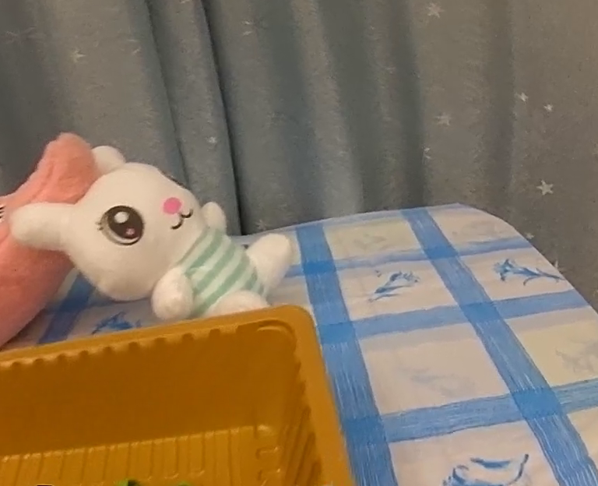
estimated depth of the spot at pixel [177, 173] ... 60.0 cm
measured depth of the spot at pixel [571, 424] ... 30.9 cm
camera range to the spot at pixel [422, 73] ... 63.4 cm
the spot at pixel [473, 123] distance from viewpoint ... 65.9 cm
the spot at pixel [90, 229] camera distance ... 36.2 cm
